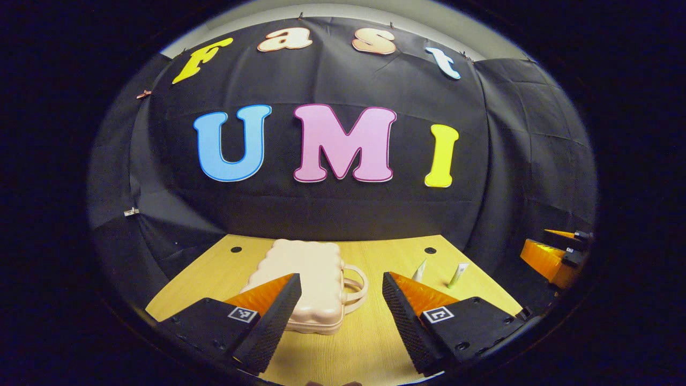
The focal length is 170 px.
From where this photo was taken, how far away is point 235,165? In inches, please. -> It's about 20.4 inches away.
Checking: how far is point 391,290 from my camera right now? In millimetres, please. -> Its depth is about 110 millimetres.
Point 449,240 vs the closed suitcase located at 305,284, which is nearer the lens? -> It looks like the closed suitcase located at 305,284 is nearer.
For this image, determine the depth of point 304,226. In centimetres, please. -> I'd estimate 67.1 centimetres.
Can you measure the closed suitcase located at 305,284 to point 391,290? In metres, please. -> Best guess: 0.266 metres.
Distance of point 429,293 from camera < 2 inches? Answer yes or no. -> No.
